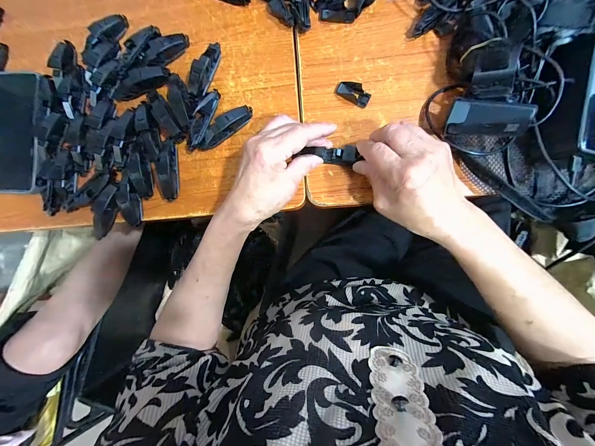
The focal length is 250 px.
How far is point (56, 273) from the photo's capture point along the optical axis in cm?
56.8

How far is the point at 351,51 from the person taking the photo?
31.8cm

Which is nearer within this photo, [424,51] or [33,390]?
[424,51]

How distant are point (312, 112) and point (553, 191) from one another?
0.29 meters

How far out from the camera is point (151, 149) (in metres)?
0.32

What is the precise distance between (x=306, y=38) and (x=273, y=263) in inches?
20.90

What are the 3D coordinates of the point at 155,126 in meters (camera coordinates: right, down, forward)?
(-0.184, -0.124, 0.324)

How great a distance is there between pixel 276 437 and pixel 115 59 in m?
0.46

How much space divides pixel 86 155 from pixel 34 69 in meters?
0.15

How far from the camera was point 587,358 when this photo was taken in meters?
0.23

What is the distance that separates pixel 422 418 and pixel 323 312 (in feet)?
0.39

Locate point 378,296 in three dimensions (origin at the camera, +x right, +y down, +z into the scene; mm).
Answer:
(107, 97, 332)

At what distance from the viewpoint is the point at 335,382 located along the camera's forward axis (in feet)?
0.66

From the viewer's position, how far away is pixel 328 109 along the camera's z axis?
0.32 m

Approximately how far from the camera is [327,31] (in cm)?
32.0

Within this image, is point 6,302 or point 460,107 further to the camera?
point 6,302

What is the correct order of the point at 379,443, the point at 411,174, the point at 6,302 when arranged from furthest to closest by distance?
1. the point at 6,302
2. the point at 411,174
3. the point at 379,443

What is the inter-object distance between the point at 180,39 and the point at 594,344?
1.862 feet

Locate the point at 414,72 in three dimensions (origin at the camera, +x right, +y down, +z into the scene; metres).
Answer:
(0.144, -0.185, 0.309)

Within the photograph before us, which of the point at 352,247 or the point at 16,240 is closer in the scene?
the point at 352,247

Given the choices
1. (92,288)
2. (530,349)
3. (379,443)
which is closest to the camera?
(379,443)

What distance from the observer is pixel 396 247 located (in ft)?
1.31

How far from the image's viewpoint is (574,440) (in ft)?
0.54
